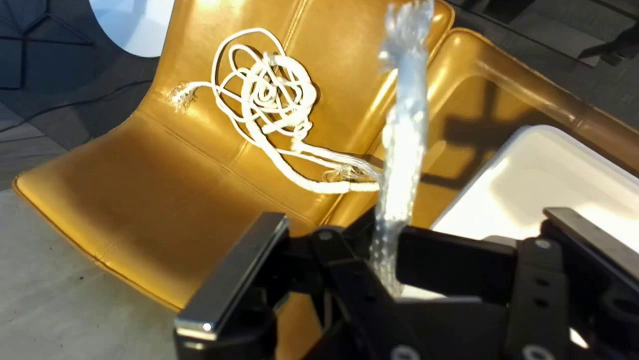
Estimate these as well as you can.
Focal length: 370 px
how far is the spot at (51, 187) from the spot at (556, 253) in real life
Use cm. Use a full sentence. The direct distance between the spot at (556, 253) and the spot at (51, 187) works out to 61.2 centimetres.
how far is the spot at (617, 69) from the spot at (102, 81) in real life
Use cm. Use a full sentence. The direct distance between the spot at (102, 81) and the spot at (617, 69) works out to 193.8 centimetres.
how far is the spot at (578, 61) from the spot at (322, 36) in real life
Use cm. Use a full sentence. The direct distance between the spot at (322, 36) and the spot at (578, 61) works out to 93.3 centimetres.
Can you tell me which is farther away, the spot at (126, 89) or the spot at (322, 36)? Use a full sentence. From the camera's viewpoint, the farther of the spot at (126, 89) and the spot at (322, 36) is the spot at (126, 89).
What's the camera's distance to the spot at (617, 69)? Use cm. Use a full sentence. The distance from the camera to the spot at (617, 69) is 107.7 centimetres.
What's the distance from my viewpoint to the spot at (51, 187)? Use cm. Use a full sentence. The spot at (51, 187) has a depth from the camera of 52.2 centimetres.
